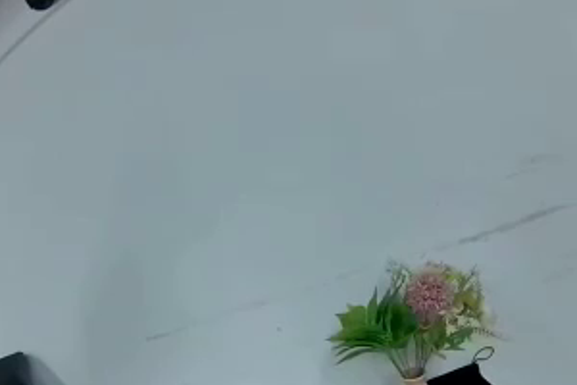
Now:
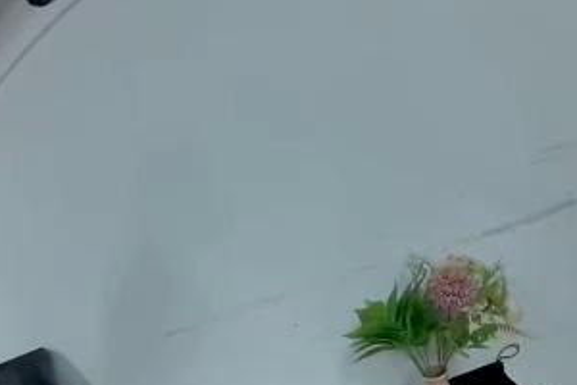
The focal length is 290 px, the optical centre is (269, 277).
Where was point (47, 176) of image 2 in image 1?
[28, 176]
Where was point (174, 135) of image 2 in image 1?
[160, 139]
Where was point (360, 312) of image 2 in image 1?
[342, 316]
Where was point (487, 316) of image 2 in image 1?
[463, 319]
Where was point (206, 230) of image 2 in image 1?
[190, 234]
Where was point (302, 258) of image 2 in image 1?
[285, 264]
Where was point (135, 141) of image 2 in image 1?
[120, 144]
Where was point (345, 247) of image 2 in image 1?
[327, 253]
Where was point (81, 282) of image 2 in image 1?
[62, 284]
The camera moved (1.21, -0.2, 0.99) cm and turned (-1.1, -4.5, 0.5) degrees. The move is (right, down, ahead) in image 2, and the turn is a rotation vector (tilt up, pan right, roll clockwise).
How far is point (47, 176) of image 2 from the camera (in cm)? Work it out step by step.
In image 1: (28, 176)
Lens distortion: too large to triangulate
Depth by eye ~ 69.7 cm
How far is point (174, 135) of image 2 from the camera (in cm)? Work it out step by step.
In image 1: (160, 139)
Lens distortion: too large to triangulate
Depth by eye ~ 58.9 cm
